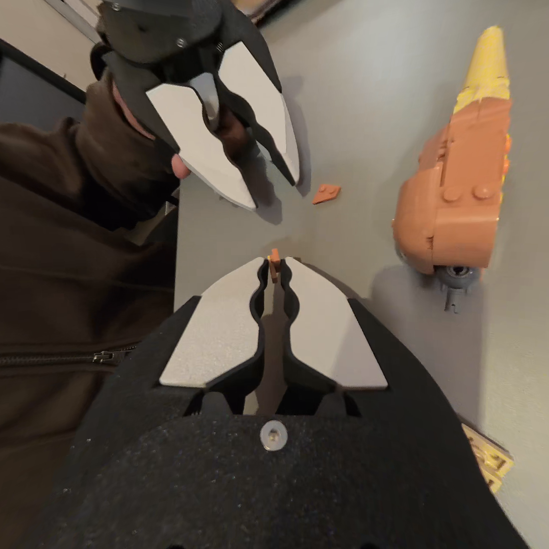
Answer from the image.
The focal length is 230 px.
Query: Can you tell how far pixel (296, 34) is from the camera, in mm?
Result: 236 mm
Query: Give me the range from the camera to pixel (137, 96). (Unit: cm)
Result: 14.0 cm
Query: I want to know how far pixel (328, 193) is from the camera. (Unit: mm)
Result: 163 mm
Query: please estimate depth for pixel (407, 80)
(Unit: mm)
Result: 151 mm
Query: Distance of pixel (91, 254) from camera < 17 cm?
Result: Nope
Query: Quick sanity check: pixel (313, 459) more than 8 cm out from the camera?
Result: Nope
